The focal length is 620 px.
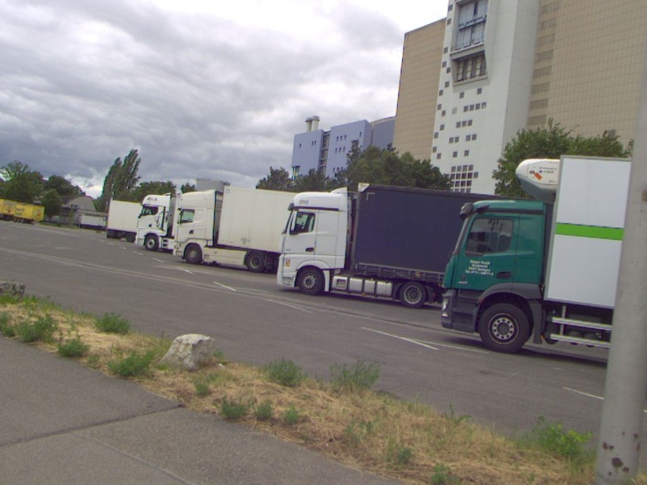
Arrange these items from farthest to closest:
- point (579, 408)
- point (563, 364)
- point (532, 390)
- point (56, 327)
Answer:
point (563, 364), point (532, 390), point (579, 408), point (56, 327)

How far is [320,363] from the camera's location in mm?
8174

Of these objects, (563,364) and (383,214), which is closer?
(563,364)

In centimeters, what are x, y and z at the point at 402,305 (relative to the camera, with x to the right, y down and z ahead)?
(283, 217, 2212)

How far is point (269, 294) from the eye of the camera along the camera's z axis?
69.2ft

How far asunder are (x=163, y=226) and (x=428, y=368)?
117 feet

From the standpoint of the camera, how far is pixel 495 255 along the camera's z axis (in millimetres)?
12774

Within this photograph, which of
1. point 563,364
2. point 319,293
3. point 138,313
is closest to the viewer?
point 138,313

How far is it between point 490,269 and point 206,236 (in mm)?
21702

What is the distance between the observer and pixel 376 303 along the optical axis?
71.5ft

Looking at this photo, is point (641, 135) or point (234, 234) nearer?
point (641, 135)

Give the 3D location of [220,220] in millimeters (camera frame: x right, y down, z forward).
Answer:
(-5533, -1113, 33180)

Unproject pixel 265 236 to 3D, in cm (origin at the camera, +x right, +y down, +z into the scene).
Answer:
(-291, -27, 3091)

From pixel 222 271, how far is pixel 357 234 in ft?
33.7

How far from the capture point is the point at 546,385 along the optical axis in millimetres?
8914

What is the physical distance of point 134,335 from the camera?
7.55 metres

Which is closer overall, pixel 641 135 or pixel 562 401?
pixel 641 135

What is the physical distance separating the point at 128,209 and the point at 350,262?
151 ft

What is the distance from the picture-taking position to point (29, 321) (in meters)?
7.40

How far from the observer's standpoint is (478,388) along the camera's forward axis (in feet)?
25.6

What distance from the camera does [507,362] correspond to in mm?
10902

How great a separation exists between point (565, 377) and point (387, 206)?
480 inches

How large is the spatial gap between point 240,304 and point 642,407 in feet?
41.6
